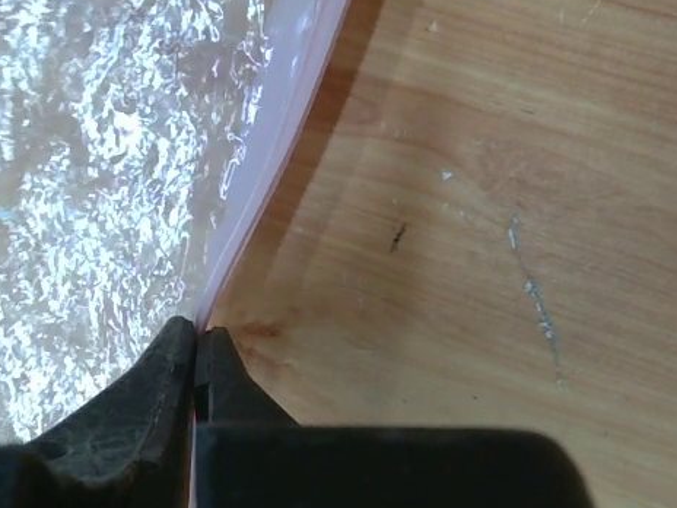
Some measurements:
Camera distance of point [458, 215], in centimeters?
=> 14.4 cm
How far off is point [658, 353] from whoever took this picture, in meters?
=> 0.147 m
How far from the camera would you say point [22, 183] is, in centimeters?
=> 15.4 cm
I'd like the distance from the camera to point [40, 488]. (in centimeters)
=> 3.7 cm
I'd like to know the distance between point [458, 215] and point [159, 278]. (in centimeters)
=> 7.4 cm
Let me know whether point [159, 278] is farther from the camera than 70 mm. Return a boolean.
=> True
